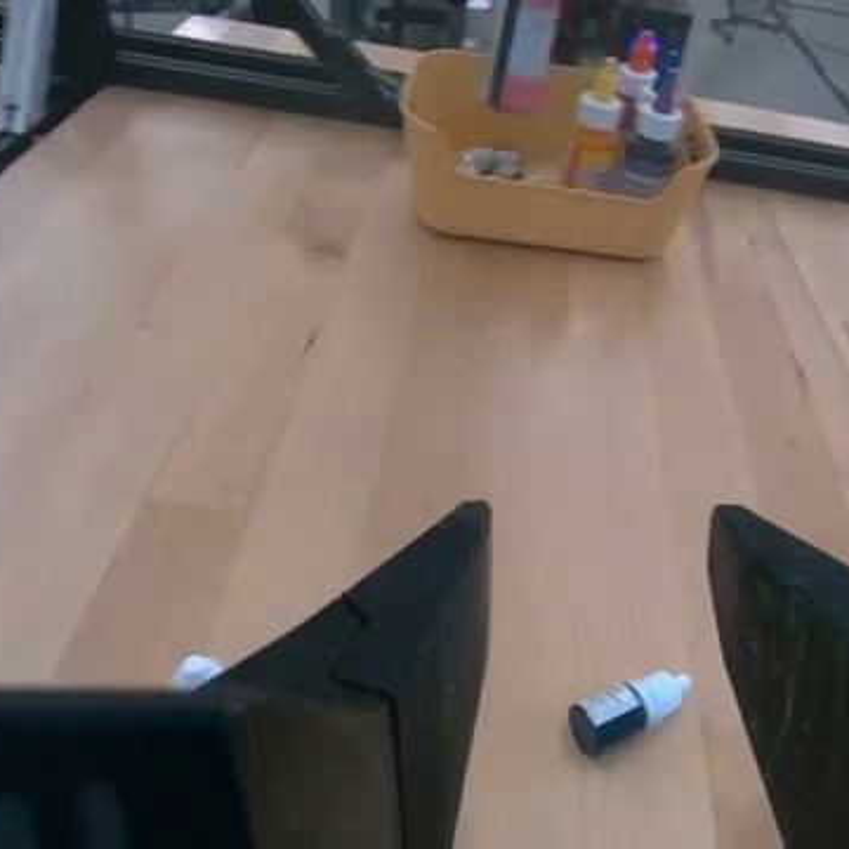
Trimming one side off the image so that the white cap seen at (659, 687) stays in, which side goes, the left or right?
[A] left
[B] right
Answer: A
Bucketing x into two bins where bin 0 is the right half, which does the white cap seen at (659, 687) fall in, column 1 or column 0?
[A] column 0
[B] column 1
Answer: A
